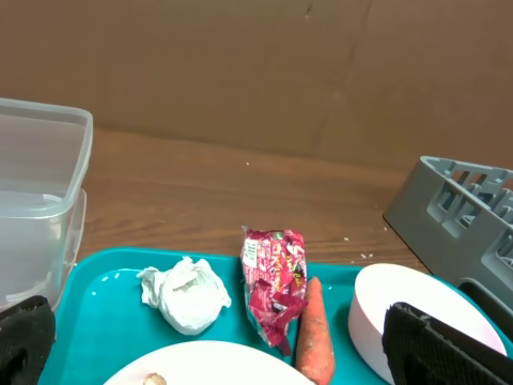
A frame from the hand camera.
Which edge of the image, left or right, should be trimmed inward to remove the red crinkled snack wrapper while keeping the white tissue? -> right
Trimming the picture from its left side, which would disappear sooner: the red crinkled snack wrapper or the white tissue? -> the white tissue
